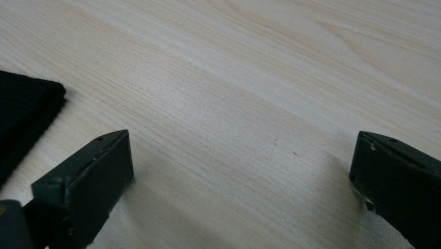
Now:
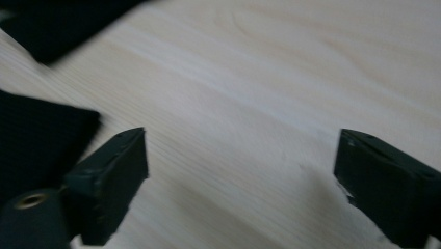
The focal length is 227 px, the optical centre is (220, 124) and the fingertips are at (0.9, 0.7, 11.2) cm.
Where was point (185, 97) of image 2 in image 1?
[166, 73]
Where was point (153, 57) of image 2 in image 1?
[130, 28]
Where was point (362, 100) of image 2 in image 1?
[359, 85]
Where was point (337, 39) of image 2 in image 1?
[332, 21]
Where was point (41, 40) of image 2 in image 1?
out of view
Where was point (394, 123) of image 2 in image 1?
[393, 111]
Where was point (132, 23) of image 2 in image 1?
out of view
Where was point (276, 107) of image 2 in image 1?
[267, 88]
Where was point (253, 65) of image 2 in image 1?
[243, 44]
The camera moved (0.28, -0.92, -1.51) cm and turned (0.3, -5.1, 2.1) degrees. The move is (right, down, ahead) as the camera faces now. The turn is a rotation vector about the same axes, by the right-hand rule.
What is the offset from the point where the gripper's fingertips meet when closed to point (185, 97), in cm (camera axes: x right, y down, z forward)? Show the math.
Match in image 1: (166, 73)
Lens distortion: small
Without the rotation = (166, 73) rotated by (-0.3, 5.1, -2.1) degrees = (185, 77)
Disparity in y = 77 - 97 = -20 px
Pixels from centre = 77 - 124 = -47 px
Depth = (focal length * move down - pixels from centre * move ahead) / disparity = (227 * (-0.92) - (-47) * (-1.51)) / (-20) = (-208.84 - 70.97) / (-20) = -279.81 / (-20) = 14.0 cm
Right of the camera = (x - centre x) * depth / focal length = (185 - 220) * 14.0 / 227 = -2.2 cm
Down from the camera = (y - centre y) * depth / focal length = (97 - 124) * 14.0 / 227 = -1.7 cm
From the fingertips = (right, down, depth) - fingertips = (-2.2, -1.7, 14.0) - (0.9, 0.7, 11.2) = (-3.1, -2.4, 2.8) cm
Would the fingertips close on that exact spot? no
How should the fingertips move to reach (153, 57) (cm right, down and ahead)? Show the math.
Match in image 1: (130, 28)
Lens distortion: small
Without the rotation = (130, 28) rotated by (-0.3, 5.1, -2.1) degrees = (150, 35)
Disparity in y = 35 - 57 = -22 px
Pixels from centre = 35 - 124 = -89 px
Depth = (focal length * move down - pixels from centre * move ahead) / disparity = (227 * (-0.92) - (-89) * (-1.51)) / (-22) = (-208.84 - 134.39) / (-22) = -343.23 / (-22) = 15.6 cm
Right of the camera = (x - centre x) * depth / focal length = (153 - 220) * 15.6 / 227 = -4.6 cm
Down from the camera = (y - centre y) * depth / focal length = (57 - 124) * 15.6 / 227 = -4.6 cm
From the fingertips = (right, down, depth) - fingertips = (-4.6, -4.6, 15.6) - (0.9, 0.7, 11.2) = (-5.5, -5.3, 4.4) cm
Would the fingertips close on that exact spot? no
